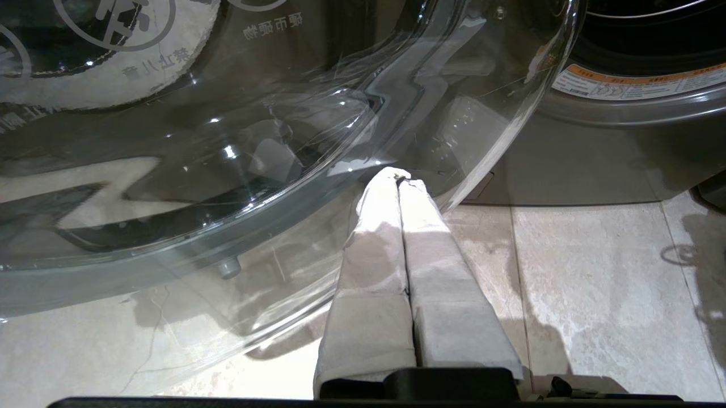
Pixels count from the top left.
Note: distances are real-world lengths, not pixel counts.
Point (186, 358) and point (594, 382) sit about 71 cm from each other.
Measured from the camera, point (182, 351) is 64 cm away.
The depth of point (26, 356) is 62 cm.
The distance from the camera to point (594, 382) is 63 cm.
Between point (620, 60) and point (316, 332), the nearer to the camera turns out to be point (620, 60).
